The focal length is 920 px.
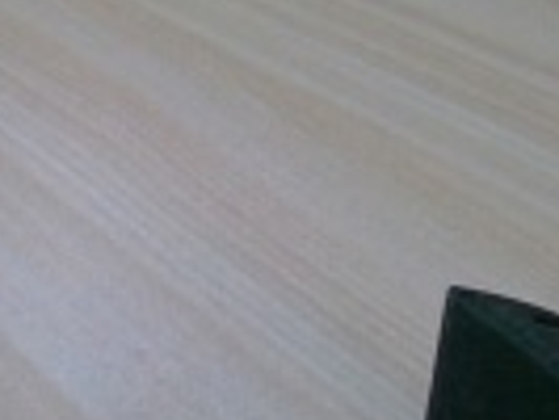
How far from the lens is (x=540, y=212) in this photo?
17.7 centimetres

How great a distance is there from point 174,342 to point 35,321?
23 mm

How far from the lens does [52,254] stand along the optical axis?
0.16 meters

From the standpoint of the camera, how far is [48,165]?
172mm

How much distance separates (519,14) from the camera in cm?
21.5

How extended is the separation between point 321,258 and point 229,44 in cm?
6.0

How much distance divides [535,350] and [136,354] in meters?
0.07

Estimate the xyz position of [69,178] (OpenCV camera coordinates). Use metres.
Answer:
(-0.040, -0.006, 0.170)

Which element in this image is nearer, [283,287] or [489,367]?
[489,367]

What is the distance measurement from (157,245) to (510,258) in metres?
0.06

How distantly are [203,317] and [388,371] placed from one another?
3.0 centimetres

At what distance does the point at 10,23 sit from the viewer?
200 mm

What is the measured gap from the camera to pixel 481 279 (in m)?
0.17

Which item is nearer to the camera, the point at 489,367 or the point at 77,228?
the point at 489,367

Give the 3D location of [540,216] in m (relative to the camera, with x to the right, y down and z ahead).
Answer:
(0.043, 0.002, 0.176)

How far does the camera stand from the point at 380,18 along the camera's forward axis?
0.21 m

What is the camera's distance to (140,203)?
0.551ft

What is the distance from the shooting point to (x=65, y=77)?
18.9 cm

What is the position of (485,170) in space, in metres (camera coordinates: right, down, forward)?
(0.036, -0.007, 0.182)

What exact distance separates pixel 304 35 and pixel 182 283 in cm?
7.2
